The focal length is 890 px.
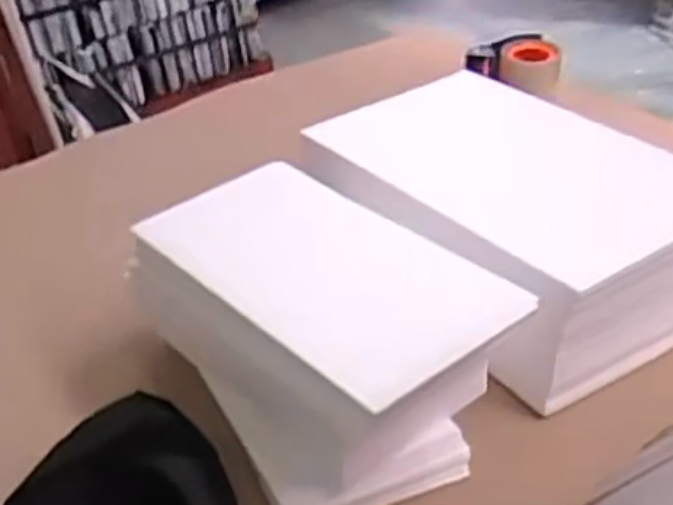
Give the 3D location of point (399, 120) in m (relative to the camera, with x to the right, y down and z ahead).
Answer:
(0.075, -0.158, 1.090)

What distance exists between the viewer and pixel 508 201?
1.045 meters

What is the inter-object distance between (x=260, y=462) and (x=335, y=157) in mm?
394

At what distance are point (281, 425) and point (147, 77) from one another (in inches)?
81.61

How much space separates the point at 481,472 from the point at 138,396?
304 millimetres

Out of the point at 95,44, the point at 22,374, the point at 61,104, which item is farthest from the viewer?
the point at 95,44

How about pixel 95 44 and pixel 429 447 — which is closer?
pixel 429 447

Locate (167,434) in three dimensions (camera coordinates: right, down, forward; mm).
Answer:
(-143, 154, 737)

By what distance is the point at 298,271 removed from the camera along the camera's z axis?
77.7 cm

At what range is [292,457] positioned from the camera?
0.722 m

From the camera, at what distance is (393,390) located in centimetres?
61.8

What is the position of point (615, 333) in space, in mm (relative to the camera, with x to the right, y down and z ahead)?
(257, 76, 815)

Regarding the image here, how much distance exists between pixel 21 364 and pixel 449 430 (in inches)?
17.76

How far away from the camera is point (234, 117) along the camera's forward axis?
1.491 metres

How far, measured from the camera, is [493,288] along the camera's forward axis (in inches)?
28.51

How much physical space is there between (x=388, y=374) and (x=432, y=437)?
0.483ft

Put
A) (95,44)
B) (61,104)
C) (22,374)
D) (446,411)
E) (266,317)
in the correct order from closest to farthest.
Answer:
(266,317)
(446,411)
(22,374)
(61,104)
(95,44)

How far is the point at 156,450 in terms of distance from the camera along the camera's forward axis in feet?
2.377

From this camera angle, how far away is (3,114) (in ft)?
6.412

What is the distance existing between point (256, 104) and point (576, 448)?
88.2cm

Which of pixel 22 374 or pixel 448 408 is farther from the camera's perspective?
pixel 22 374

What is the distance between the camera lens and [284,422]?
73.0 centimetres

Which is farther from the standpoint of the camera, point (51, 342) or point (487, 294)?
point (51, 342)
